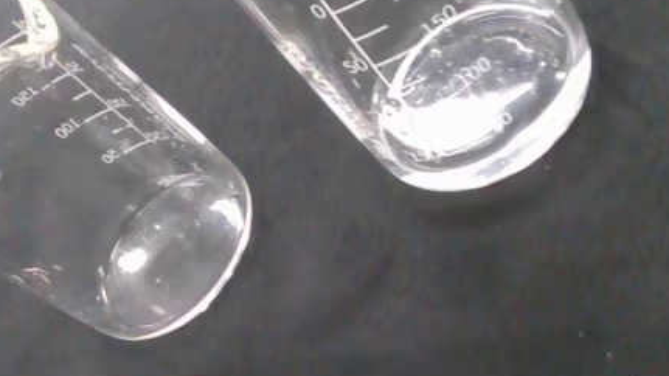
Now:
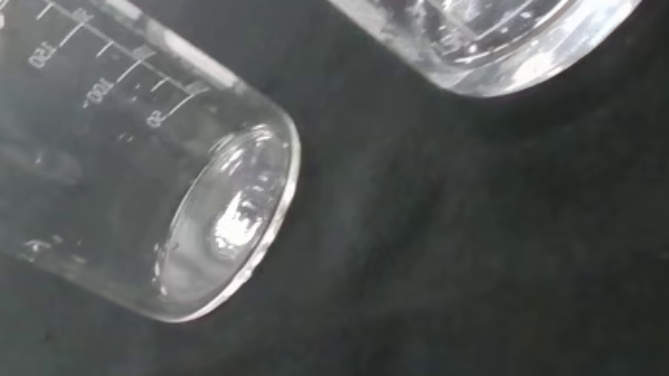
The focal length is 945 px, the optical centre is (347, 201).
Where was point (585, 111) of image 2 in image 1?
[514, 216]
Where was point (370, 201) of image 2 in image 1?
[325, 257]
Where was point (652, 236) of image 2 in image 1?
[569, 319]
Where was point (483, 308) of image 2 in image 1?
[437, 357]
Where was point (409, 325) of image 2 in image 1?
[371, 364]
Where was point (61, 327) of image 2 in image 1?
out of view
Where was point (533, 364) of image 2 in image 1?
out of view
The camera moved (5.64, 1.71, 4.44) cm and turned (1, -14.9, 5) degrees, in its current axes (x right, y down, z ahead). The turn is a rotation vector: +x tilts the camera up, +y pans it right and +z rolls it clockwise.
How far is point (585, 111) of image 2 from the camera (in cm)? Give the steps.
In image 1: (514, 216)
Lens distortion: small
Corrected for the turn = (514, 216) rotated by (-1, 14.9, -5) degrees = (787, 207)
Disparity in x = 787 - 585 = 202 px
Pixels from centre = 787 - 347 = 440 px
Depth = (focal length * move right - pixels from centre * move ahead) / disparity = (945 * 5.64 - 440 * 4.44) / 202 = (5329.8 - 1953.6) / 202 = 3376.2 / 202 = 16.7 cm
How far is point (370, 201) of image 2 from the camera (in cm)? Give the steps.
In image 1: (325, 257)
Lens distortion: small
Corrected for the turn = (325, 257) rotated by (-1, 14.9, -5) degrees = (581, 266)
Disparity in x = 581 - 370 = 211 px
Pixels from centre = 581 - 347 = 234 px
Depth = (focal length * move right - pixels from centre * move ahead) / disparity = (945 * 5.64 - 234 * 4.44) / 211 = (5329.8 - 1038.96) / 211 = 4290.84 / 211 = 20.3 cm
